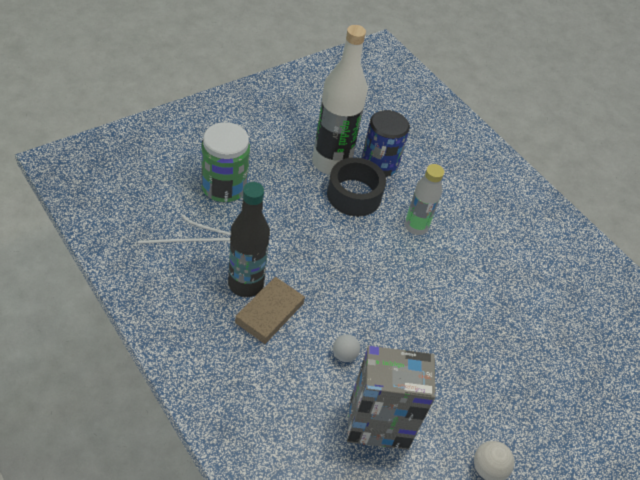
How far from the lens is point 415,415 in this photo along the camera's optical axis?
105.1 centimetres

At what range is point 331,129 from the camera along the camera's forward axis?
1.375m

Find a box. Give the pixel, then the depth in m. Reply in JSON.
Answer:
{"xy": [391, 397], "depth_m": 1.017}

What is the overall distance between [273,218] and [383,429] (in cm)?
45.3

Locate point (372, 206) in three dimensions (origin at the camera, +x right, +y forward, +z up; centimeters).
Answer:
(9.4, 139.7, 6.0)

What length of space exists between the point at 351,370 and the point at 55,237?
1.487 meters

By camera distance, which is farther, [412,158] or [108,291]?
[412,158]

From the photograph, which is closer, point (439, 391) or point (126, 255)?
point (439, 391)

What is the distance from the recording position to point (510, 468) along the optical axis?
1092 millimetres

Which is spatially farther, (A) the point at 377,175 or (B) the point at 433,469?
(A) the point at 377,175

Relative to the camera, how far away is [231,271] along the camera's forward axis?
123.4cm

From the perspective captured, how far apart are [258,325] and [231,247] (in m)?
0.130

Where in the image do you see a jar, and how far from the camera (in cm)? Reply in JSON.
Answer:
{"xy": [224, 161], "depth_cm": 130.3}

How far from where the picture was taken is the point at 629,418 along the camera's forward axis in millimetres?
1216

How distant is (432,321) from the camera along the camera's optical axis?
4.213 feet

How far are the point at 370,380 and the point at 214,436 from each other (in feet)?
0.854

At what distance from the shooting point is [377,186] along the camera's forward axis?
1.392 m

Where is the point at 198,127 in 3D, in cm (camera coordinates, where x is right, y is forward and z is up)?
(-23.4, 149.7, 21.7)

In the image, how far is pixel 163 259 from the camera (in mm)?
1296
